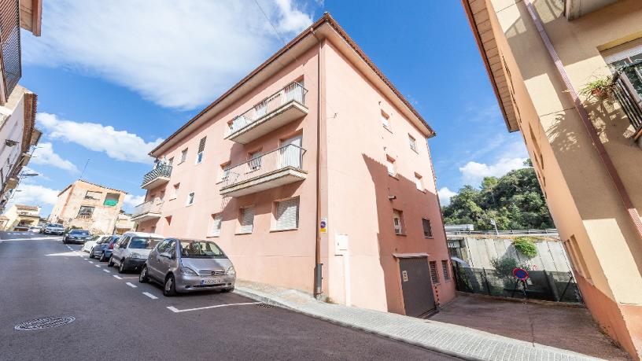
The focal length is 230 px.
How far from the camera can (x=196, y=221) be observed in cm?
1338

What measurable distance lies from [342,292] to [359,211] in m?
2.94

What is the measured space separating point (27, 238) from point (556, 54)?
41.0 metres

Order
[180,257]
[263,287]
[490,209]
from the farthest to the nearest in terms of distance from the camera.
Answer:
[490,209] → [263,287] → [180,257]

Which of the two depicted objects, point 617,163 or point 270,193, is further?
point 270,193

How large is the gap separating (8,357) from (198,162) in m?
14.2

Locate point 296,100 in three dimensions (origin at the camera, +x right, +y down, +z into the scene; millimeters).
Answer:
(-1009, -3266, 9547)

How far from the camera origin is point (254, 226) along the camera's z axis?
9.79 meters

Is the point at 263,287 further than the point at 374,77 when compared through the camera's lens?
No

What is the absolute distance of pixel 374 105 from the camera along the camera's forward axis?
41.4ft

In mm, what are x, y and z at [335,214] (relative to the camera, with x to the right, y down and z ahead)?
(488, 1133, 7859)

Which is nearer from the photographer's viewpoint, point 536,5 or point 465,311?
point 536,5

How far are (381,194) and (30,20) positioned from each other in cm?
1475

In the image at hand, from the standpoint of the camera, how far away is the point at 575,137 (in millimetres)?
4305

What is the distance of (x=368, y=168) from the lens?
10344mm

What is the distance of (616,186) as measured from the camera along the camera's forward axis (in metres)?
3.81

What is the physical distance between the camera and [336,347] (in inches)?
141

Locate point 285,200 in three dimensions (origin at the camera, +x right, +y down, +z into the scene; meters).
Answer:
(-1.43, 0.81, 9.34)

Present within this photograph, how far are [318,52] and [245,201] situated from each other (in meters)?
7.40

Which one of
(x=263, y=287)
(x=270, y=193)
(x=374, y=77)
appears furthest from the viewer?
(x=374, y=77)

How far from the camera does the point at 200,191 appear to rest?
554 inches

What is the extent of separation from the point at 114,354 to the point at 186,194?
1383cm

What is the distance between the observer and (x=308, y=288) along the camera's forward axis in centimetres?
734
